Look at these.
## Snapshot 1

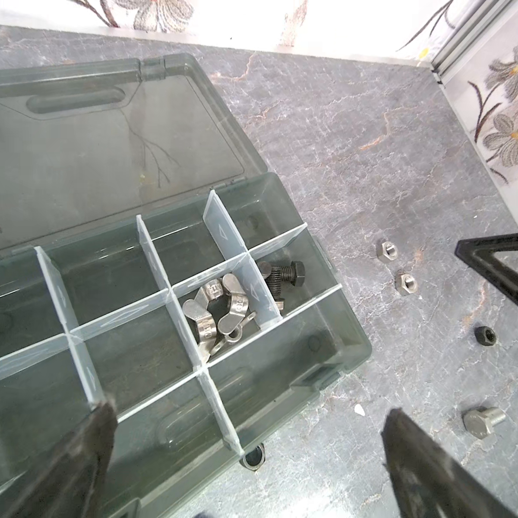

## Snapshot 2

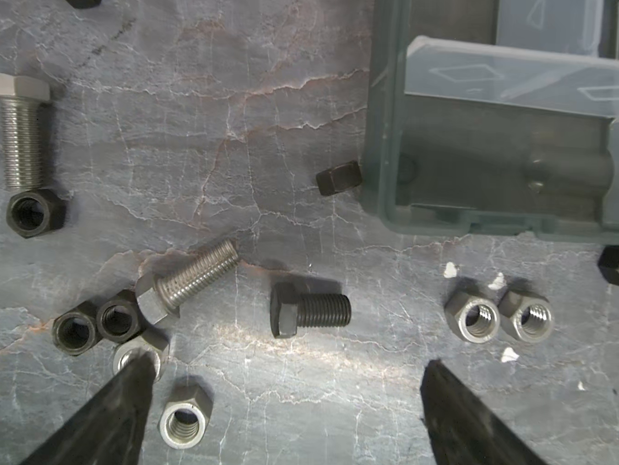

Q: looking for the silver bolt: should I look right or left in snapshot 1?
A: right
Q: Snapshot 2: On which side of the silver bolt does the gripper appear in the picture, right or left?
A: right
